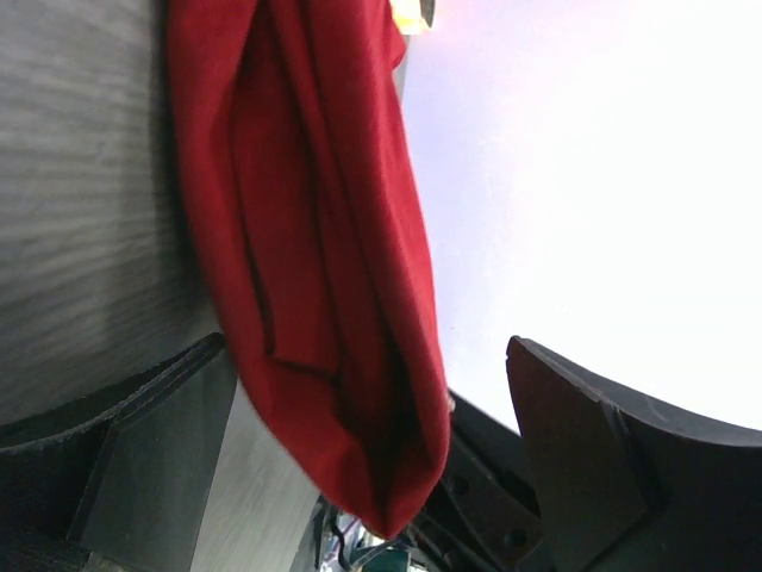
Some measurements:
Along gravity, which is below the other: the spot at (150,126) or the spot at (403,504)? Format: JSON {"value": "spot at (150,126)"}
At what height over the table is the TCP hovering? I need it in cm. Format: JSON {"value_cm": 5.8}
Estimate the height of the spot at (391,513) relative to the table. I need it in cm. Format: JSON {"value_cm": 7.2}
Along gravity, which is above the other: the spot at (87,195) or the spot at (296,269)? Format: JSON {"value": "spot at (296,269)"}
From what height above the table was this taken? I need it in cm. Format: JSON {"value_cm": 7.3}
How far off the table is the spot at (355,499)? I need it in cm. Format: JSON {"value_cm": 6.0}
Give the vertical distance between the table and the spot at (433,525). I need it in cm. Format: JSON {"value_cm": 9.1}
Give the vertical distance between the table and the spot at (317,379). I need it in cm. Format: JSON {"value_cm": 4.3}
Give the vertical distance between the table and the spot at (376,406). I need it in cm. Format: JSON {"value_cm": 6.2}
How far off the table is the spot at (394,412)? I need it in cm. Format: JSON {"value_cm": 6.8}
